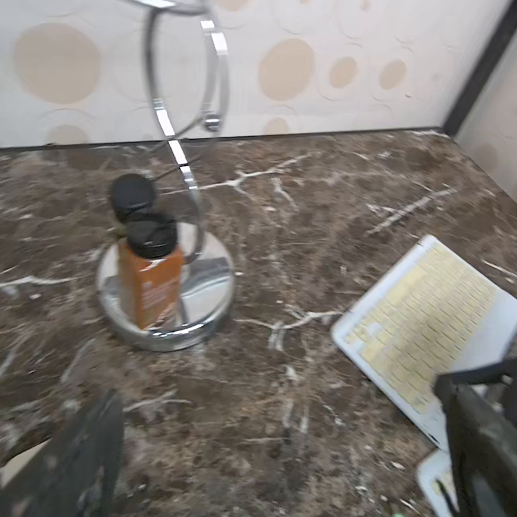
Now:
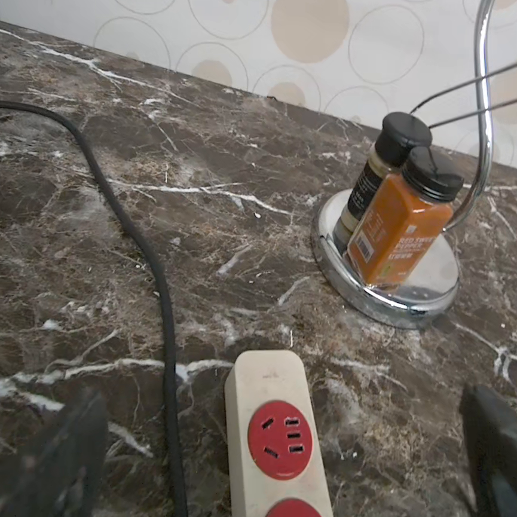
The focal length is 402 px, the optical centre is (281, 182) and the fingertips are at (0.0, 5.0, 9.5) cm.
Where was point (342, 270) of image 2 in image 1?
[122, 322]
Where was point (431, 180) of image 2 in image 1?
[144, 244]
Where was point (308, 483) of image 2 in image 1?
out of view
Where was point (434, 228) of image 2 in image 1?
[170, 273]
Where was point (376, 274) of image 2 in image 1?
[143, 321]
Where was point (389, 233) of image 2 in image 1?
[136, 291]
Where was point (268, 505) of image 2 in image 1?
out of view
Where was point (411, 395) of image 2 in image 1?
[194, 406]
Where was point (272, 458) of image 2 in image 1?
out of view
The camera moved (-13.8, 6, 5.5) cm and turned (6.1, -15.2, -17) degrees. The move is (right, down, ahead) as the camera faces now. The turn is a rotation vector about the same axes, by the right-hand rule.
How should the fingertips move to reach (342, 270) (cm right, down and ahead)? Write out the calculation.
Match in image 1: (122, 322)
Lens distortion: small
With the camera's turn undone = (122, 322) rotated by (-6.1, 15.2, 17) degrees = (193, 322)
Shift in x = 193 - 342 = -149 px
Pixels from centre = 193 - 281 = -88 px
Depth = (focal length * move right - pixels from centre * move ahead) / shift = (402 * (-13.8) - (-88) * 5.5) / (-149) = (-5547.6 - (-484)) / (-149) = -5063.6 / (-149) = 34.0 cm
Right of the camera: about 5.1 cm
Down from the camera: about 7.0 cm
Offset = (right, down, depth) - fingertips = (5.1, 7.0, 34.0) - (0.0, 5.0, 9.5) = (5.1, 2.0, 24.5) cm
Between the fingers? no
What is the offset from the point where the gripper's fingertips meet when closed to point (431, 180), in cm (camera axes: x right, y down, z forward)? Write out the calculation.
Match in image 1: (144, 244)
Lens distortion: small
With the camera's turn undone = (144, 244) rotated by (-6.1, 15.2, 17) degrees = (235, 257)
Shift in x = 235 - 431 = -196 px
Pixels from centre = 235 - 281 = -46 px
Depth = (focal length * move right - pixels from centre * move ahead) / shift = (402 * (-13.8) - (-46) * 5.5) / (-196) = (-5547.6 - (-253)) / (-196) = -5294.6 / (-196) = 27.0 cm
Right of the camera = (x - centre x) * depth / focal length = (431 - 281) * 27.0 / 402 = 10.1 cm
Down from the camera = (y - centre y) * depth / focal length = (180 - 182) * 27.0 / 402 = -0.1 cm
Offset = (right, down, depth) - fingertips = (10.1, -0.1, 27.0) - (0.0, 5.0, 9.5) = (10.1, -5.1, 17.5) cm
Between the fingers? no
